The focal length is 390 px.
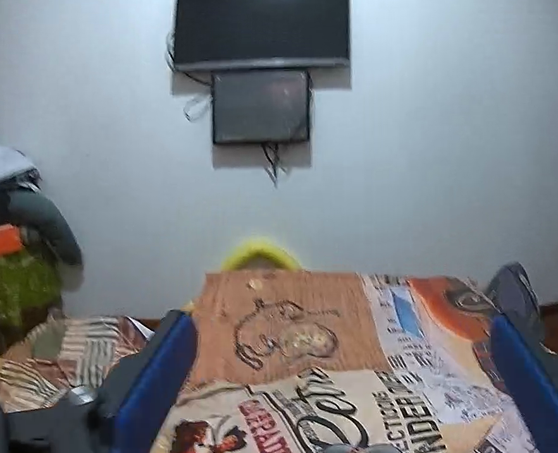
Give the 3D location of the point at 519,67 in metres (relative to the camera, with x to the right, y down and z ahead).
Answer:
(1.133, -0.772, 1.490)

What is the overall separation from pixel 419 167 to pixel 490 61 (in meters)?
0.633

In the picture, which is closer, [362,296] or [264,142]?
[362,296]

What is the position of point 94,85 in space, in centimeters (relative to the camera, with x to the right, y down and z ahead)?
(-86.6, -61.9, 155.3)

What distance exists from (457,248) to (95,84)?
6.044 ft

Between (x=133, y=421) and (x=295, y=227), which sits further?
(x=295, y=227)

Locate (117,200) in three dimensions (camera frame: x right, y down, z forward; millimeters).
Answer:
(-734, -109, 1655)

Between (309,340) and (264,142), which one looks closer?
(309,340)

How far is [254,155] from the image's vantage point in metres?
1.609

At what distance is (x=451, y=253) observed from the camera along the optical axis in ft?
5.530

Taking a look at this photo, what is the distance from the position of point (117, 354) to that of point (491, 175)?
168.4 centimetres

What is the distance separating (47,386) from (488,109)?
1.962m

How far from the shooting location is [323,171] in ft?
5.308

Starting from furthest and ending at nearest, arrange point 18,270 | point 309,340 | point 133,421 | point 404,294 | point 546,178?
point 546,178 → point 18,270 → point 404,294 → point 309,340 → point 133,421

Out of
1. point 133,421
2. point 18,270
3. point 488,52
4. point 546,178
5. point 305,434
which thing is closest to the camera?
point 133,421

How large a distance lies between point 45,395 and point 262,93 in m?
1.285

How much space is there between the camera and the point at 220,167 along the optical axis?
162.3 cm

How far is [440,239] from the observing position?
1673 millimetres

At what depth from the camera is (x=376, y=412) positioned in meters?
0.483

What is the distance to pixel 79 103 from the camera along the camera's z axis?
1.568 meters

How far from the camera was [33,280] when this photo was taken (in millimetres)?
1448

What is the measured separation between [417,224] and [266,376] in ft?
3.913

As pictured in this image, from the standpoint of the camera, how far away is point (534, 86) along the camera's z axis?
1.507 m
